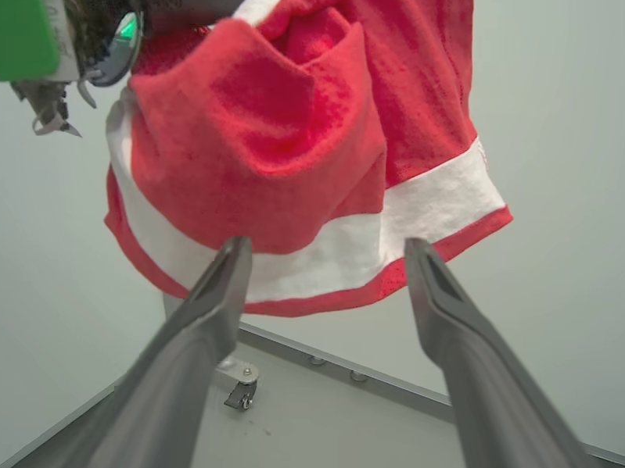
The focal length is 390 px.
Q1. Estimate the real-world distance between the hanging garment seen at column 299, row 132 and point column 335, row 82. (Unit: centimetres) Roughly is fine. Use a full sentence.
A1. Taking depth into account, the hanging garment seen at column 299, row 132 and point column 335, row 82 are 2 centimeters apart.

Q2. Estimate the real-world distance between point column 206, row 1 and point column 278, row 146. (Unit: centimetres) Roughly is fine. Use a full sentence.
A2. Taking depth into account, point column 206, row 1 and point column 278, row 146 are 7 centimeters apart.

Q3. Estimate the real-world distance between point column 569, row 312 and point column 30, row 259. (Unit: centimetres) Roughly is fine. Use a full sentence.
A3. Taking depth into account, point column 569, row 312 and point column 30, row 259 are 79 centimeters apart.

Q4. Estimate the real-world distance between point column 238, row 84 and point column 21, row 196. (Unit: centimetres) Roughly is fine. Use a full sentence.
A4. Taking depth into account, point column 238, row 84 and point column 21, row 196 are 52 centimeters apart.

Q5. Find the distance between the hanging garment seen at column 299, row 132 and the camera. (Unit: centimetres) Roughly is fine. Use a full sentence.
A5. Relative to the camera, the hanging garment seen at column 299, row 132 sits at a depth of 13 centimeters.

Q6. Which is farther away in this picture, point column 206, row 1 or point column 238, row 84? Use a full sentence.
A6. Of the two, point column 206, row 1 and point column 238, row 84, the farther is point column 206, row 1.

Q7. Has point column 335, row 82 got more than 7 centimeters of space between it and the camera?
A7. Yes.

